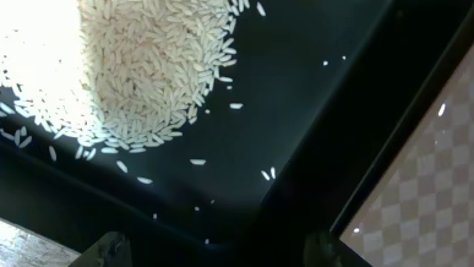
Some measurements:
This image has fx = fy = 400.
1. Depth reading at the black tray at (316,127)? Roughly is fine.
Around 201 millimetres.
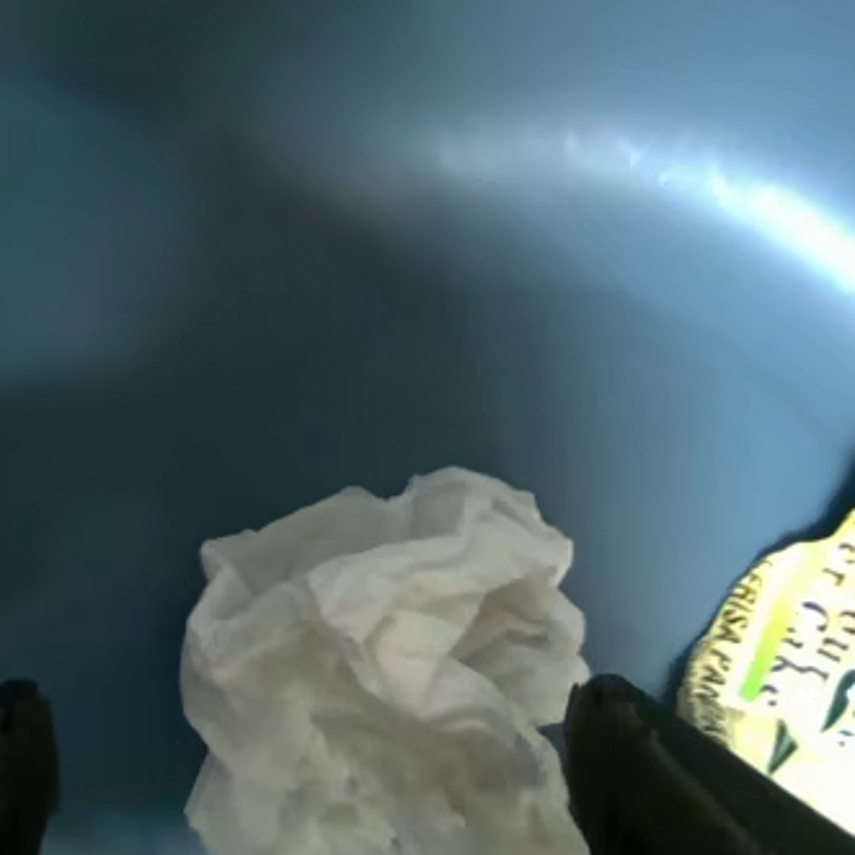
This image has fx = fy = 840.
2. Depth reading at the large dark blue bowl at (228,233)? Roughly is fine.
Around 115 millimetres.
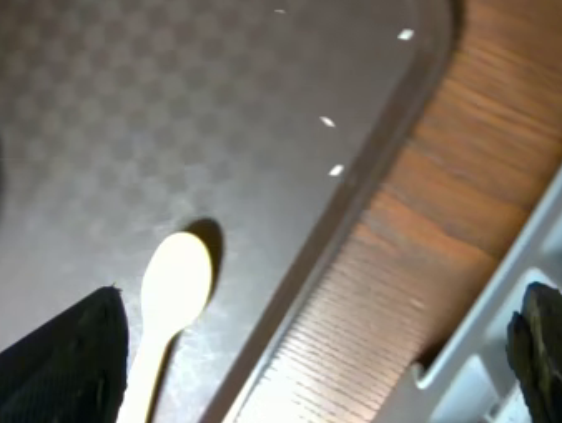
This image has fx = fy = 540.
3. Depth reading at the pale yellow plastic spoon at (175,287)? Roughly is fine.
Around 276 millimetres.
